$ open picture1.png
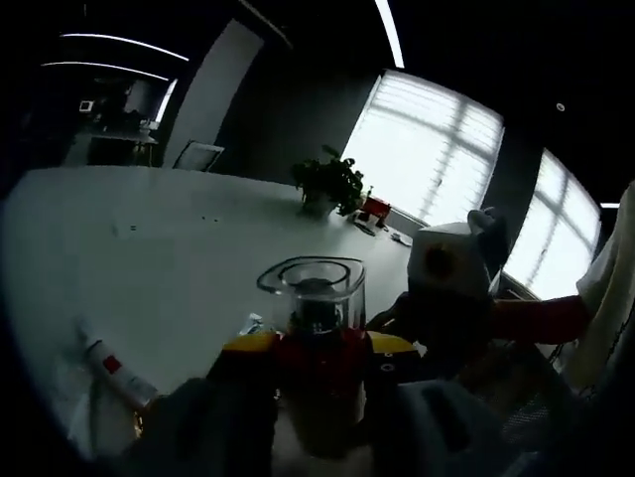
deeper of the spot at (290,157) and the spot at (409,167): the spot at (290,157)
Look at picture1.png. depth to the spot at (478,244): 0.11m
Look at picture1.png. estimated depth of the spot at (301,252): 0.53m
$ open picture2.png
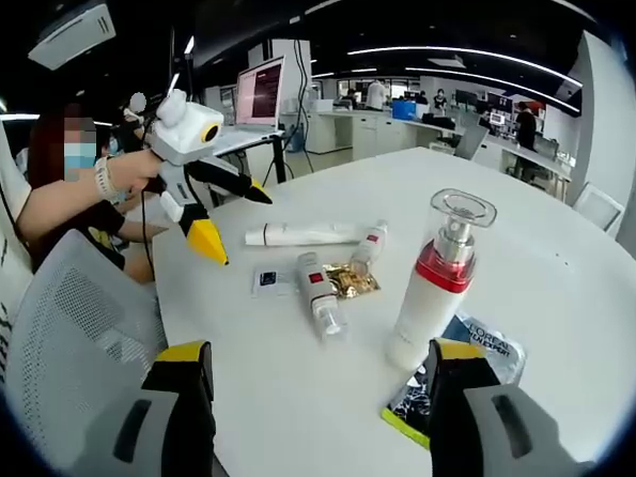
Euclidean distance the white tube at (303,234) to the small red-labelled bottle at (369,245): 0.11m
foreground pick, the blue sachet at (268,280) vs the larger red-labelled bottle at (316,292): the larger red-labelled bottle
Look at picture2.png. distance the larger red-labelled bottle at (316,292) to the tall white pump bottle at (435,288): 0.14m
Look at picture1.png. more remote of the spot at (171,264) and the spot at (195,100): the spot at (195,100)
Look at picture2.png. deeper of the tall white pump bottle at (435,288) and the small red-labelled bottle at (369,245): the small red-labelled bottle
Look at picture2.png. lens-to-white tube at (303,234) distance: 0.35m
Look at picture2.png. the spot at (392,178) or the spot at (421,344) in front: the spot at (421,344)
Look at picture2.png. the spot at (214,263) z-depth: 0.34m
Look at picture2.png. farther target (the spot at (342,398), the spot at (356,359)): the spot at (356,359)
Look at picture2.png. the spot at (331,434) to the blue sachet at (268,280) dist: 0.21m
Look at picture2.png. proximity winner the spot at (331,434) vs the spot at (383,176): the spot at (331,434)
